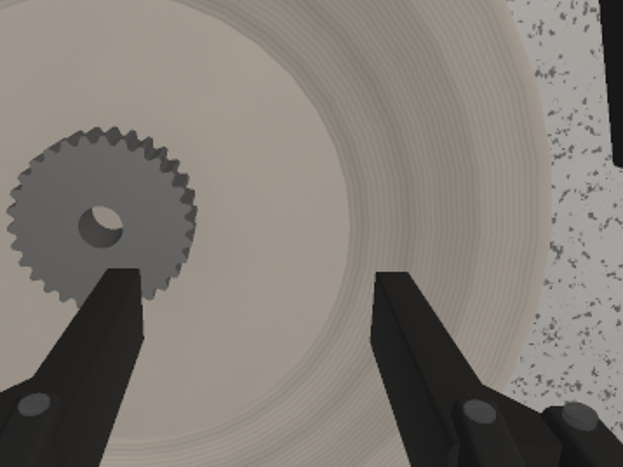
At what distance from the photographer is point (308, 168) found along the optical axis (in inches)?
6.57

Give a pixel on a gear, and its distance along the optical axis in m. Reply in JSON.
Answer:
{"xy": [117, 185], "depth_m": 0.145}

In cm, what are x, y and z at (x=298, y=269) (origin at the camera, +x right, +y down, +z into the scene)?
(-0.5, 1.1, 17.8)

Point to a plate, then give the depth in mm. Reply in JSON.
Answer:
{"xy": [46, 13], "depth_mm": 141}

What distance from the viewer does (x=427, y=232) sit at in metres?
0.17

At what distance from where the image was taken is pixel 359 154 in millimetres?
166

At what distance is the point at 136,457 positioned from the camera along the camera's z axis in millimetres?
192

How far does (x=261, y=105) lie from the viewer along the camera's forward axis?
15.8 centimetres

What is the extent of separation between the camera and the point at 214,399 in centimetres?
19.1

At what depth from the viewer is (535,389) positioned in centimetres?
21.0

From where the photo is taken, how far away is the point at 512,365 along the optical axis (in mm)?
179
